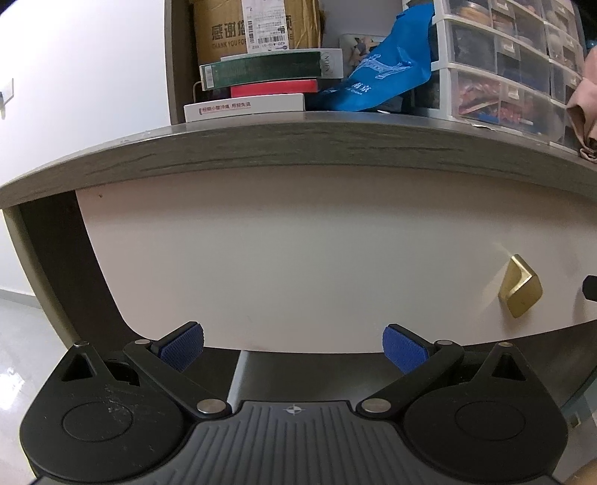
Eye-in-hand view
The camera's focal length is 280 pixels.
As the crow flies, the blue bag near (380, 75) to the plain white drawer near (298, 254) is 0.40 m.
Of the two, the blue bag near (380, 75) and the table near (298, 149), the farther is the blue bag.
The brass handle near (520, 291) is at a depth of 0.12 m.
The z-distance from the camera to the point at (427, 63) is 0.34 m.
